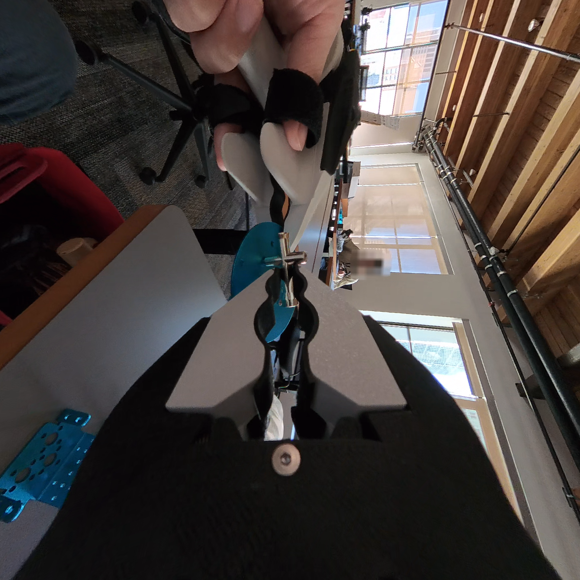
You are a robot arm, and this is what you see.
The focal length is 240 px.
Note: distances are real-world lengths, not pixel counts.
The spot at pixel column 241, row 301 lies at a distance from the spot at pixel column 544, row 62 of about 18.3 feet.
From where the picture was taken, the spot at pixel column 25, row 501 is about 0.5 feet away.
A straight line from the spot at pixel column 545, row 222 to the spot at pixel column 513, row 105 would be 6.4 feet long.
In this image, the depth of the spot at pixel column 545, row 222 is roughly 10.2 feet.
The spot at pixel column 241, row 301 lies at roughly 0.3 feet from the camera.
The spot at pixel column 276, row 384 and the spot at pixel column 25, row 501 are 5.9 feet apart.
Looking at the spot at pixel column 250, row 262 and the spot at pixel column 544, row 62, the camera sits closer to the spot at pixel column 250, row 262.
Depth comparison of the spot at pixel column 276, row 384 and the spot at pixel column 513, row 105: the farther is the spot at pixel column 513, row 105.
